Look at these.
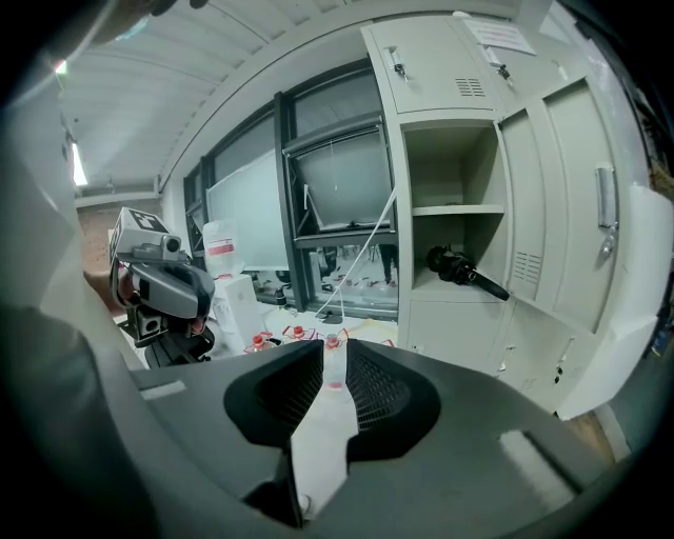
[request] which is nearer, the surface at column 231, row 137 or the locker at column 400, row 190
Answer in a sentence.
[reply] That would be the locker at column 400, row 190.
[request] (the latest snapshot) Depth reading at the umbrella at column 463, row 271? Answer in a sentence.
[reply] The umbrella at column 463, row 271 sits about 0.4 m away.
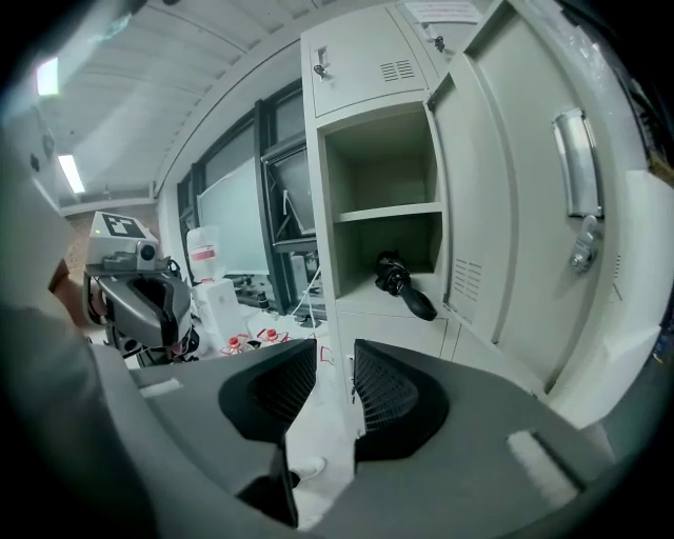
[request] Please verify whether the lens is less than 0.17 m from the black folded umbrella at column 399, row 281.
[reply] No.
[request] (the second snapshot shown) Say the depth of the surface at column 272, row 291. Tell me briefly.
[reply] 1.6 m or so.
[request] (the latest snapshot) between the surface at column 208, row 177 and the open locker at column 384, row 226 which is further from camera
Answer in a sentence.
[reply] It would be the surface at column 208, row 177.
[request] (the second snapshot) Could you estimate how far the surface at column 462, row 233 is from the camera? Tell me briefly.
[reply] About 0.2 m from the camera.
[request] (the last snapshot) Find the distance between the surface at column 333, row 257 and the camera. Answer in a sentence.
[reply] It's 0.4 m away.
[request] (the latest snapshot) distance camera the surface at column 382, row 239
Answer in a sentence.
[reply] It's about 0.7 m away.
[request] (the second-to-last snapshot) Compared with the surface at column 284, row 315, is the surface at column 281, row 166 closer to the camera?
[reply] Yes.
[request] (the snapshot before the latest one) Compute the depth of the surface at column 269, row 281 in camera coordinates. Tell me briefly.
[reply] Somewhere near 1.7 m.
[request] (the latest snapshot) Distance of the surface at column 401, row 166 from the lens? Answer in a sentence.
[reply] I'd estimate 0.6 m.
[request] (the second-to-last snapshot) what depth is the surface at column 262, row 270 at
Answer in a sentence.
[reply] I'd say 1.7 m.
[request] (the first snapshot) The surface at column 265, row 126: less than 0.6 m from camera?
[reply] No.
